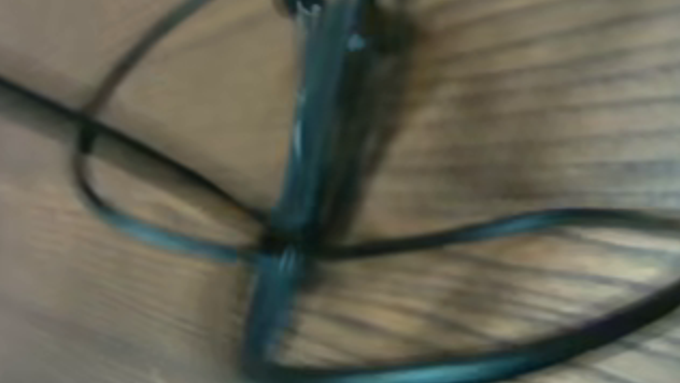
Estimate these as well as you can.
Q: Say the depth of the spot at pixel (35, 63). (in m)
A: About 0.453 m.
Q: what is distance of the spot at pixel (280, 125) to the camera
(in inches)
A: About 11.4 in.
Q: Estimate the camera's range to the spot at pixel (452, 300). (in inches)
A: About 8.7 in.
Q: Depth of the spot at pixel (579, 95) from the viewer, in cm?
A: About 19.7 cm.
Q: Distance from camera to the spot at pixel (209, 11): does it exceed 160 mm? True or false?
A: True.
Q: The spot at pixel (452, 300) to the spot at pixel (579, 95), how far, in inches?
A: About 3.0 in.
